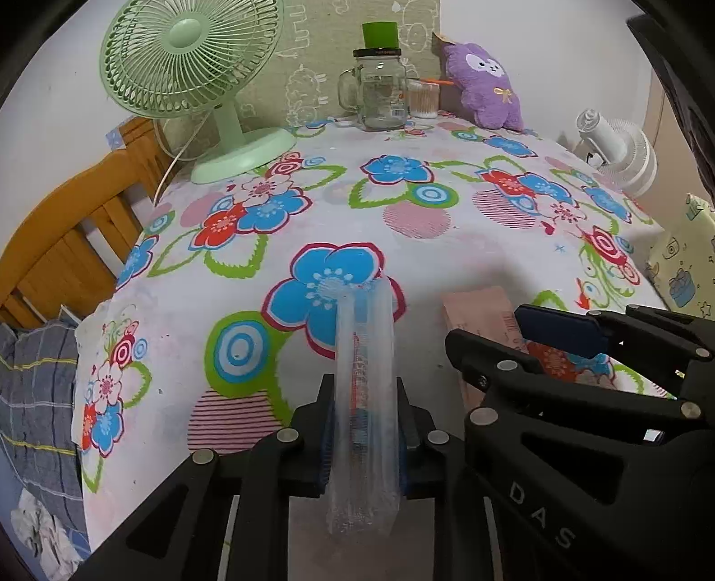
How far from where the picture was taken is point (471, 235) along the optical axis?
0.651 ft

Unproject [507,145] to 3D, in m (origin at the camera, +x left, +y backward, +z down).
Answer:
(-0.232, -0.347, -0.233)

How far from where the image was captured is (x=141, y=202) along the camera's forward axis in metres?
0.436

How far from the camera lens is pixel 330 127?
1.401 feet

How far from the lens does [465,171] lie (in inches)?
10.77

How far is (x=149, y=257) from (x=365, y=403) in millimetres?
275

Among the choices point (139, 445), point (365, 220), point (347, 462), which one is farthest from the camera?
point (365, 220)

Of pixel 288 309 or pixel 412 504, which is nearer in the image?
pixel 412 504

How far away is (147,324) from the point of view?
17.0 cm

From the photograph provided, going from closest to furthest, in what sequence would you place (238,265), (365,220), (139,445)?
(139,445), (238,265), (365,220)

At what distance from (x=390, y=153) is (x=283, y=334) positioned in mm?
270

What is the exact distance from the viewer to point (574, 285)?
0.159 meters

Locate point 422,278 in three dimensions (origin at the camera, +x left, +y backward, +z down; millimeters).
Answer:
(-41, -174, -8)

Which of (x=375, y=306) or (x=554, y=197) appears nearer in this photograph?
(x=375, y=306)

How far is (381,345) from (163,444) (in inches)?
5.39

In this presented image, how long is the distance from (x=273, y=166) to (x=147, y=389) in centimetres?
29.7

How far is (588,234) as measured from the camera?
198mm

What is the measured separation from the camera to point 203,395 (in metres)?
0.131

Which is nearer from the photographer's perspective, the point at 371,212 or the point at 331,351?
the point at 331,351

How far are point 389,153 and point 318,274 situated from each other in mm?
219

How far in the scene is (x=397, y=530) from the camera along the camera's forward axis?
8.3 cm

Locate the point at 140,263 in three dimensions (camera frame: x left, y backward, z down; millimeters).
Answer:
(229, -227, -34)

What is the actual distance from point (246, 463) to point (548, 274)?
0.688ft
